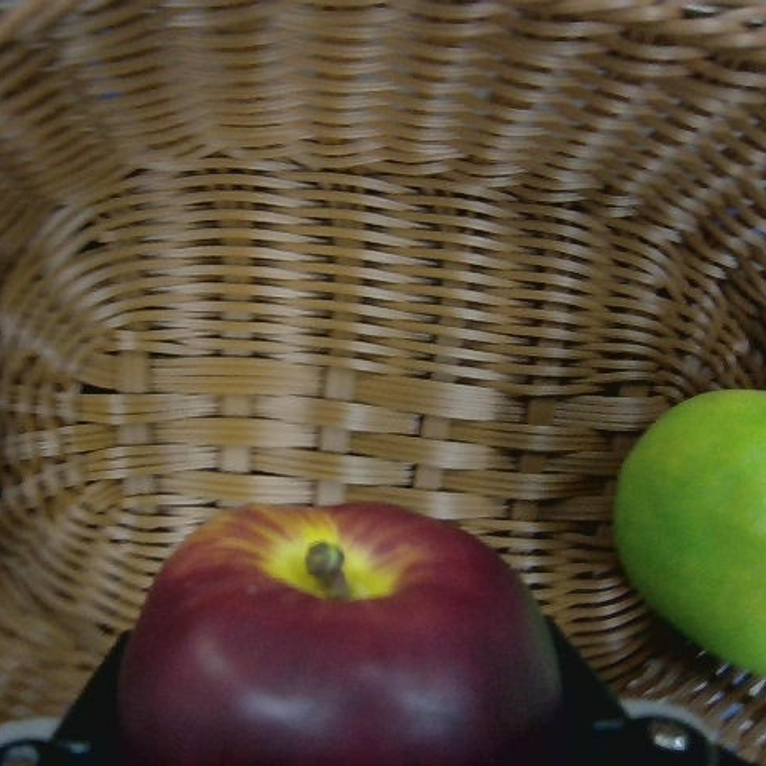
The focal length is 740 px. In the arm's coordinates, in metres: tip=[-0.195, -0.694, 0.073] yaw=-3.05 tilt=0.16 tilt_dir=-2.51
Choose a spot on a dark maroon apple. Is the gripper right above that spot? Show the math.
Dark maroon apple: pixel (339, 655)
Spot straight below the gripper: (283, 560)
Error right in the picture ≈ -0.008 m, ignoring height (the point only appears right of the landing spot because of the viewpoint)
Error up in the picture ≈ 0.019 m, ignoring height (the point only appears below the landing spot because of the viewpoint)
Picture right, in the arm's axes = (cos(yaw), sin(yaw)) = (cos(-3.05), sin(-3.05)) = (-0.996, -0.091)
Picture up, in the arm's axes = (-sin(yaw), cos(yaw)) = (0.091, -0.996)
Move = error right · picture right + error up · picture up = -0.008 · (-0.996, -0.091) + 0.019 · (0.091, -0.996) = (0.010, -0.018) m
Goal = tip + move = (-0.195, -0.694) + (0.010, -0.018) = (-0.185, -0.712) m
Length of the move = √(0.010² + (-0.018)²) = 0.021 m
Lined up (within 0.02 m)? 0.021 ≥ 0.02, so no
